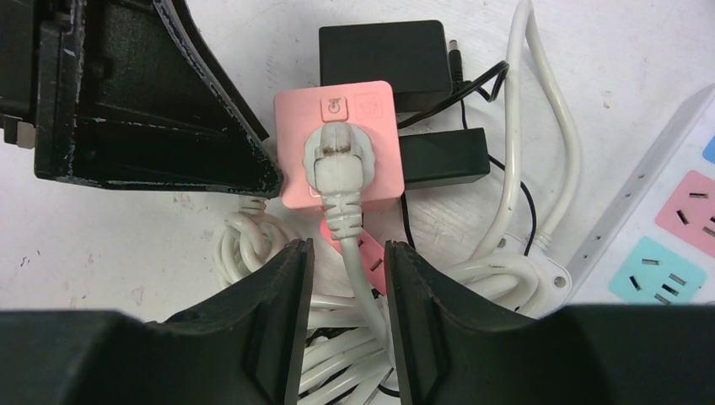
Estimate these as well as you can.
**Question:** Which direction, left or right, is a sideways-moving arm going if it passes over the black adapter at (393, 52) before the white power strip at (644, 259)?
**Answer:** right

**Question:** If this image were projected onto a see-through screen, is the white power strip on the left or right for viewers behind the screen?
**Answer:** left

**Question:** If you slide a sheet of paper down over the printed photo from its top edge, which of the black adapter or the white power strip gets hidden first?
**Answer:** the black adapter

